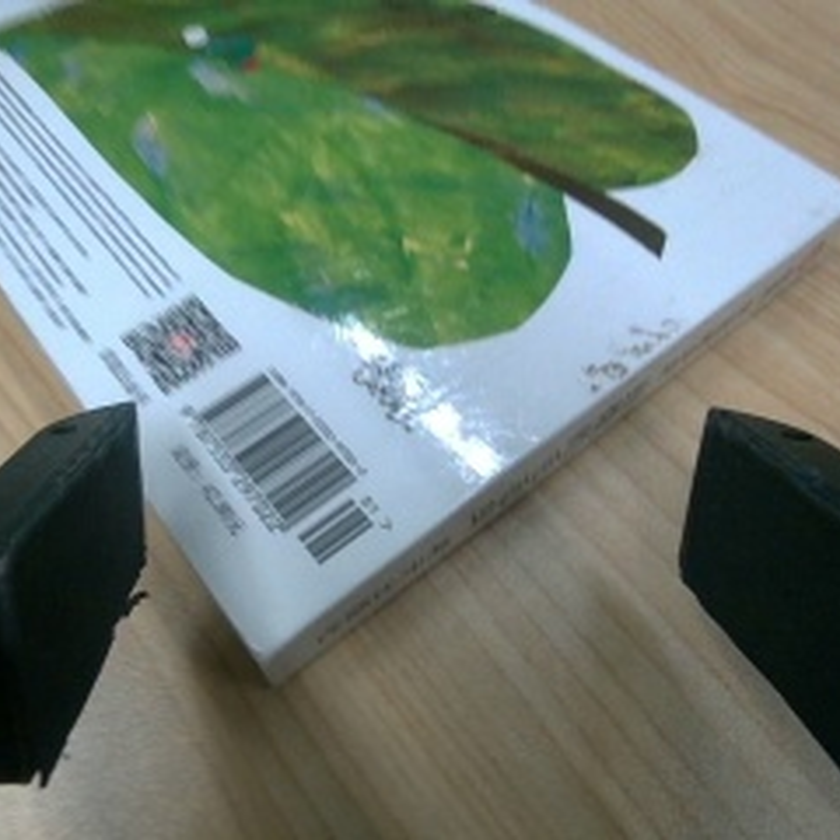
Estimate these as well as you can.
Input: In top-left-origin pixel coordinates, would checking whether the y of the book is below the y of the barcode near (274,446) numerically return true?
Output: yes
Input: Swinging the camera to the left, is the barcode lost from view earlier or later than the middle of the current shot?
Output: later
Input: Suppose the wrist-camera picture is spun 180 degrees. Of the book or the barcode, which ends up closer to the image's top?
Output: the barcode
Input: To slide the barcode to the horizontal centre of the photo, which way should it move, right or left?
Output: right
